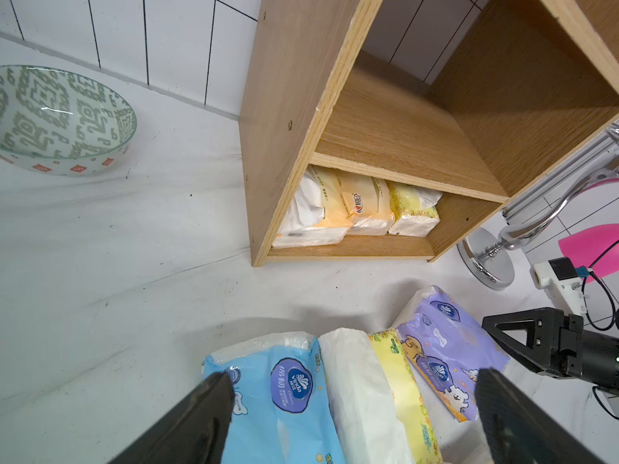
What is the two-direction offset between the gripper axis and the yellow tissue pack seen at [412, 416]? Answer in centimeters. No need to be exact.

6 centimeters right; 17 centimeters down

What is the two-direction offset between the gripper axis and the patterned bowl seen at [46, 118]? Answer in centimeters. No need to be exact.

31 centimeters left; 7 centimeters up

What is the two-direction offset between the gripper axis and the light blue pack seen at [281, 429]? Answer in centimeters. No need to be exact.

5 centimeters left; 12 centimeters down

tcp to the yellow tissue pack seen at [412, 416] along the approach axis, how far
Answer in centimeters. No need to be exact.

about 8 centimeters

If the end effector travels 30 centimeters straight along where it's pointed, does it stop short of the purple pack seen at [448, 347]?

no

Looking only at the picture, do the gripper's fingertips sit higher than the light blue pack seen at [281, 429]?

yes

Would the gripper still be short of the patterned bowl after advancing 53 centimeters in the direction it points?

no

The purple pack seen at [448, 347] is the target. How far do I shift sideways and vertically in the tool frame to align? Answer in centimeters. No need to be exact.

12 centimeters right; 16 centimeters down

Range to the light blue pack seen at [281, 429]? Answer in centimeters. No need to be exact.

about 20 centimeters

